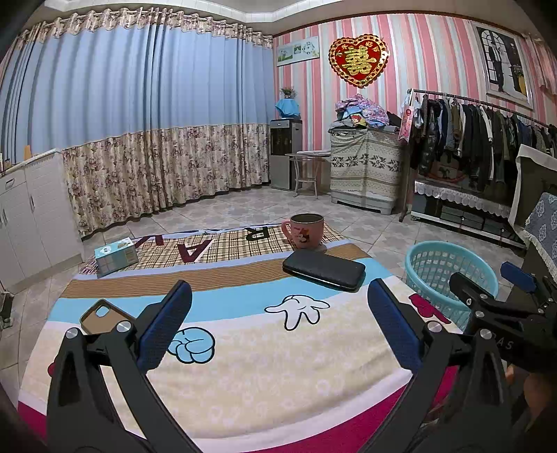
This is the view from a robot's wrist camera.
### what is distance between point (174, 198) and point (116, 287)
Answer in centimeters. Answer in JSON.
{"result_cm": 229}

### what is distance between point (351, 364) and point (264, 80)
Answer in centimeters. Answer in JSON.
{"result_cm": 353}

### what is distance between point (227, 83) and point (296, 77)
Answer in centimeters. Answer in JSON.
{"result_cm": 104}

